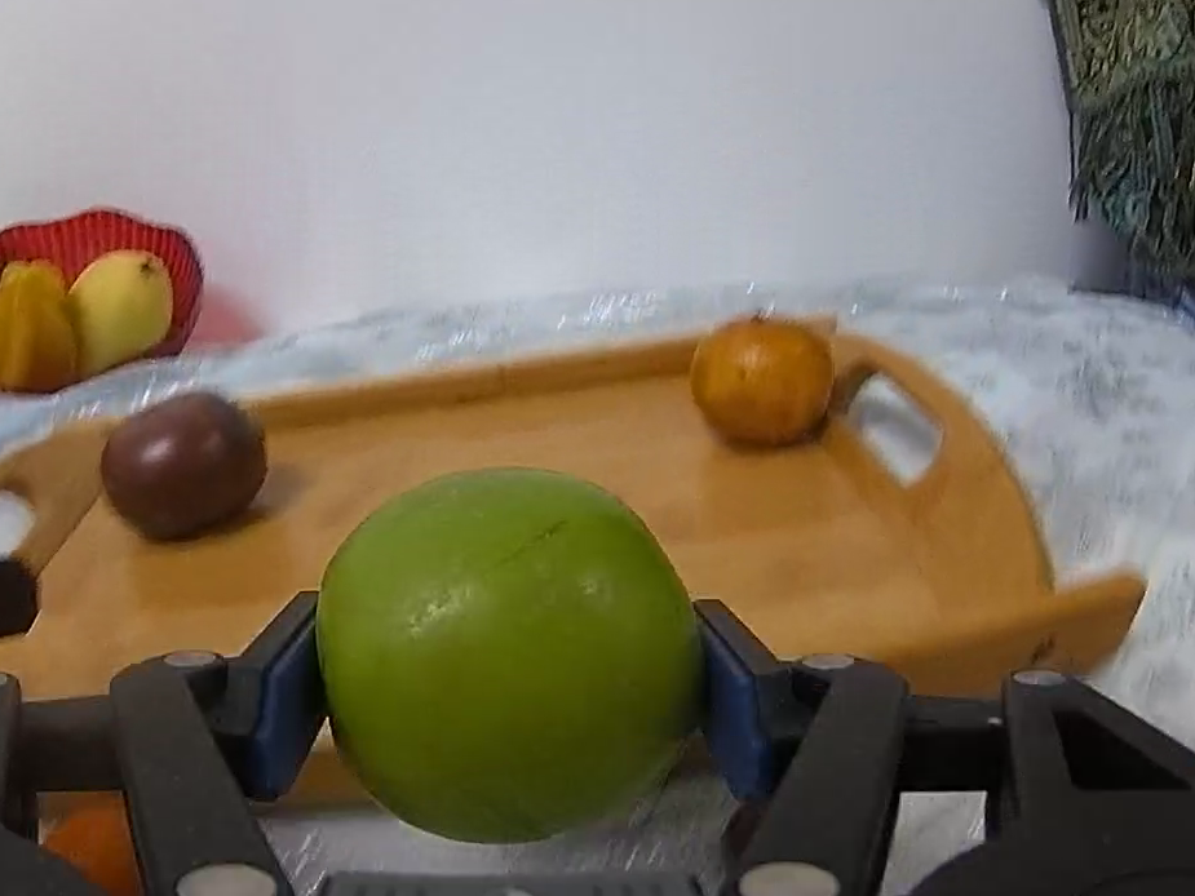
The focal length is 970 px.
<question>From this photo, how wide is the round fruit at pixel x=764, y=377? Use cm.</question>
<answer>Probably around 5.2 cm.</answer>
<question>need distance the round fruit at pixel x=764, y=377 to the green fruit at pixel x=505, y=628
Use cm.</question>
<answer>Around 24.8 cm, point to point.</answer>
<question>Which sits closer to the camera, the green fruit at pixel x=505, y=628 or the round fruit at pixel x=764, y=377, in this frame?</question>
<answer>The green fruit.</answer>
